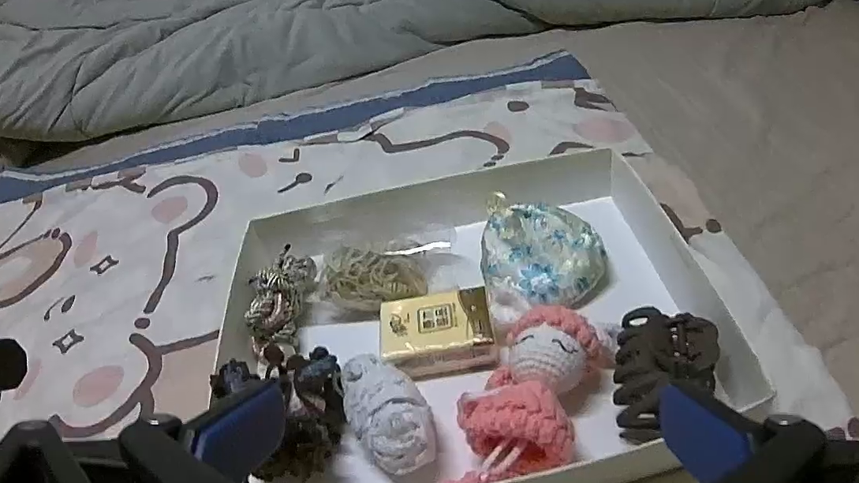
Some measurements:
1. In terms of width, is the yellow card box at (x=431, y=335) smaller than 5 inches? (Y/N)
Y
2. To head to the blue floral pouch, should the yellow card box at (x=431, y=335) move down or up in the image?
up
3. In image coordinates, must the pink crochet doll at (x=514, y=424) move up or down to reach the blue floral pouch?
up
